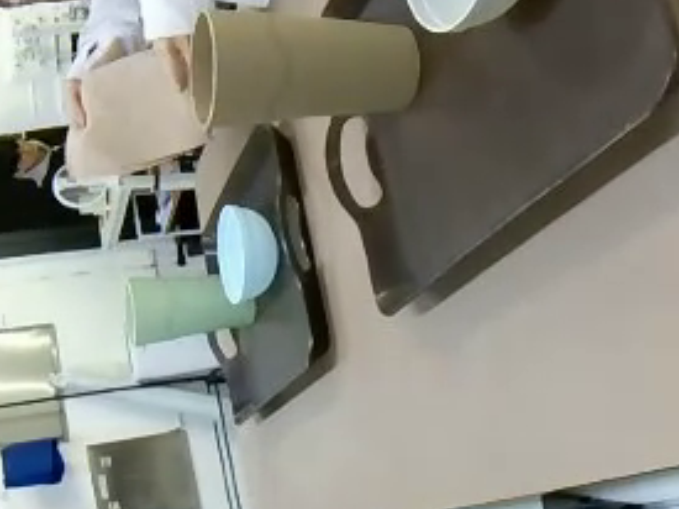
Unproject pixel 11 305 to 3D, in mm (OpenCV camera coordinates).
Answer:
(-1759, 232, 4594)

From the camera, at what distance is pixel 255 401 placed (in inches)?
46.48

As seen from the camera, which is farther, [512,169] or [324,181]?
[324,181]

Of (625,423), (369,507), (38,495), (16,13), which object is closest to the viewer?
(625,423)

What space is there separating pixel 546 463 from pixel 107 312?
442.0 cm

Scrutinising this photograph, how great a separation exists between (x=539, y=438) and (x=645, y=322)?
14.1 centimetres

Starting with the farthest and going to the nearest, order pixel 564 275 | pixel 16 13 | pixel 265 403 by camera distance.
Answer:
pixel 16 13 > pixel 265 403 > pixel 564 275

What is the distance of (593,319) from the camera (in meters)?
0.506

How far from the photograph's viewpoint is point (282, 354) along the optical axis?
41.36 inches

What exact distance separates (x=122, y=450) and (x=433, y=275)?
13.847 feet

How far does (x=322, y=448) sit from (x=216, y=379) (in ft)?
12.772

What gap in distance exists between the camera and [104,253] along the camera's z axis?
4.829m

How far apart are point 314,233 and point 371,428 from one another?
216 mm

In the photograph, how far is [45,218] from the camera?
4.774m

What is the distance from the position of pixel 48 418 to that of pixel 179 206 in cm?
143.9

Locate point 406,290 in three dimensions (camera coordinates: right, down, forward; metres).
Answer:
(0.052, 0.028, 0.709)

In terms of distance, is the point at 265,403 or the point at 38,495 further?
the point at 38,495

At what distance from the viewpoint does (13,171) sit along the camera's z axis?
477.6 cm

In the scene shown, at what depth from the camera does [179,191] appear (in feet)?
12.421

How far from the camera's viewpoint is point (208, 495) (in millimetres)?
4667

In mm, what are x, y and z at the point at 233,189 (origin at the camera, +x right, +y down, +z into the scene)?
(-137, -85, 1150)

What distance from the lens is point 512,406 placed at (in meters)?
0.599

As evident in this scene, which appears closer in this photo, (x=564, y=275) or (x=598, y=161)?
(x=598, y=161)
